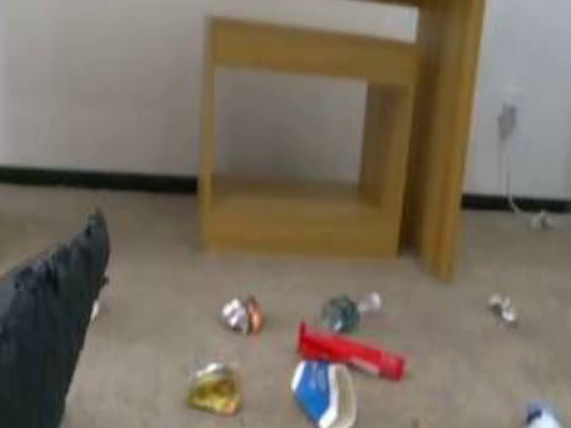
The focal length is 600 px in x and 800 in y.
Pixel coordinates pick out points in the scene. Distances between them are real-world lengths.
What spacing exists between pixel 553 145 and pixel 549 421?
5.001 feet

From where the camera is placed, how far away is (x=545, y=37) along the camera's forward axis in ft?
7.200

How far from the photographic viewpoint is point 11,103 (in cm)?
191.9

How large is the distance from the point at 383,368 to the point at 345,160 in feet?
3.455

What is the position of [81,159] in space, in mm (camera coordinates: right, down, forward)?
(-673, -134, 1982)

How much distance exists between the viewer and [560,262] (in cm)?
185.2

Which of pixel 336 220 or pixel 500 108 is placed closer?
pixel 336 220

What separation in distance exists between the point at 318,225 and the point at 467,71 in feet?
1.669

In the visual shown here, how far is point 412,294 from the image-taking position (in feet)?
4.935

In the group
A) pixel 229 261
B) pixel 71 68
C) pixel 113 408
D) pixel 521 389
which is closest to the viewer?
pixel 113 408

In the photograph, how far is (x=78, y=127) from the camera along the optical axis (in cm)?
196.5

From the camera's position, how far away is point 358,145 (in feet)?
6.959

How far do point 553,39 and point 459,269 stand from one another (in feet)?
3.105

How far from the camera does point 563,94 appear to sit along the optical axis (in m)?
2.248

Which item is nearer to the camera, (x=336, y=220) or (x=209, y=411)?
(x=209, y=411)

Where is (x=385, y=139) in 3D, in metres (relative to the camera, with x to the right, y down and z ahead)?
(0.306, -0.167, 1.779)

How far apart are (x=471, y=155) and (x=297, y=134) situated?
2.257ft

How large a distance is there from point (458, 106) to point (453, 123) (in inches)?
1.75

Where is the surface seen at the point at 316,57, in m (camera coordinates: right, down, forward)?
(0.086, -0.313, 1.586)

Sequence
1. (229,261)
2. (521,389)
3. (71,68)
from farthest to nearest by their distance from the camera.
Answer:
(71,68) → (229,261) → (521,389)

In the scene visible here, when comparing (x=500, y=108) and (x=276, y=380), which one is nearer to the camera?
(x=276, y=380)

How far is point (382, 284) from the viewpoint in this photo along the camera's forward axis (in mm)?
1546

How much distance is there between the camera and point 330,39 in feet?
5.207
